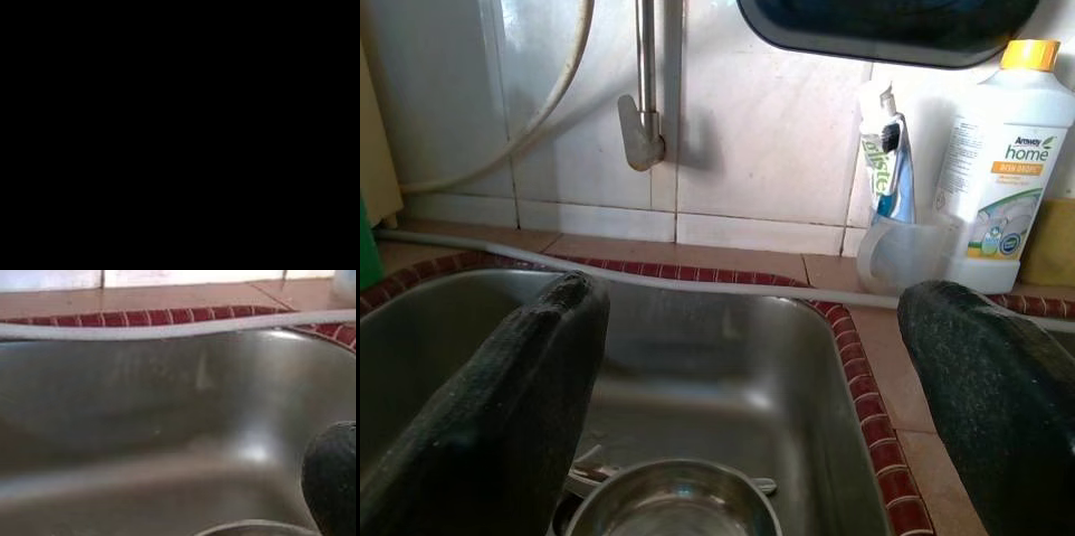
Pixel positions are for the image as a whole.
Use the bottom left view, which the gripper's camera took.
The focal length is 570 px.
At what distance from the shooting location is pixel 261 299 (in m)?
0.524

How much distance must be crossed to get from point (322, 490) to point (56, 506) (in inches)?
15.39

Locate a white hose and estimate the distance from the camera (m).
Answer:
(119, 333), 0.430 m

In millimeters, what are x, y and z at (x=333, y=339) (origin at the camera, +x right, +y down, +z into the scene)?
(126, -52, 477)

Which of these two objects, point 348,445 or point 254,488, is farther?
point 254,488

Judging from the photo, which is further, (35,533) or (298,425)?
(298,425)

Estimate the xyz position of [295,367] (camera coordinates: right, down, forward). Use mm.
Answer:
(99, -30, 491)

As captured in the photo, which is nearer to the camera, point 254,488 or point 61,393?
point 61,393

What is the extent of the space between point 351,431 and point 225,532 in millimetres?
355

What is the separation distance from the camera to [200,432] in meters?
0.519

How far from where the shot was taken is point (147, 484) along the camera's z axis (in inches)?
19.66

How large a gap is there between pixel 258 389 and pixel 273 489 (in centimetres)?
9.1

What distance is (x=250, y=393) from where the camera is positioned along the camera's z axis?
50.9 cm

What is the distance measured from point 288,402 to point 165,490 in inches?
5.31

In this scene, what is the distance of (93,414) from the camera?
0.463 m

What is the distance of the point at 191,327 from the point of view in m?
0.451

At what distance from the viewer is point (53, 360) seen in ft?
1.386

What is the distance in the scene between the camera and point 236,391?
507mm
